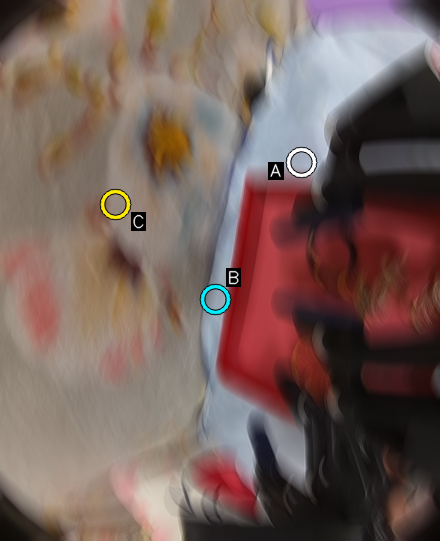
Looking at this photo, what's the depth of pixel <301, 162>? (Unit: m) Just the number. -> 0.212
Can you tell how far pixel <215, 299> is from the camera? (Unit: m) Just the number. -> 0.305
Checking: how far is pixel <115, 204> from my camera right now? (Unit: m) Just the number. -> 0.155
